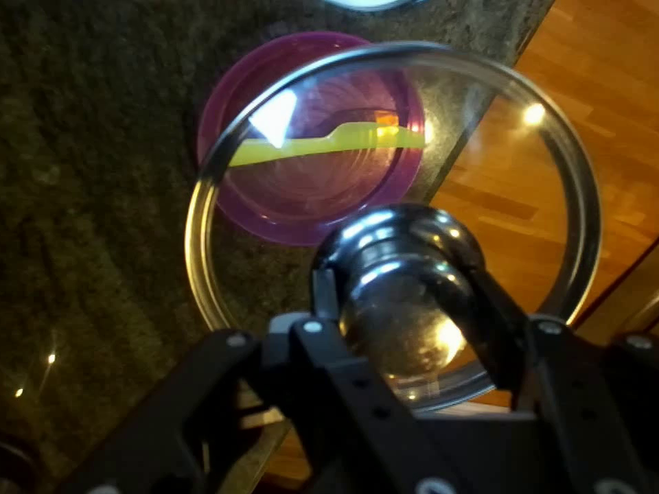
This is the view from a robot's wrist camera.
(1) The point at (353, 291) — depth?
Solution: 0.151 metres
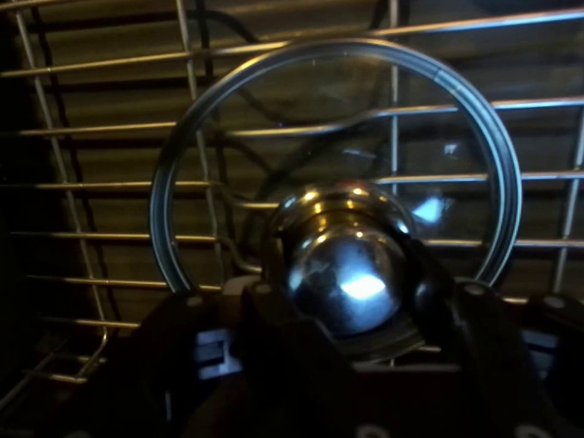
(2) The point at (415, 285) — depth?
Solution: 0.151 metres
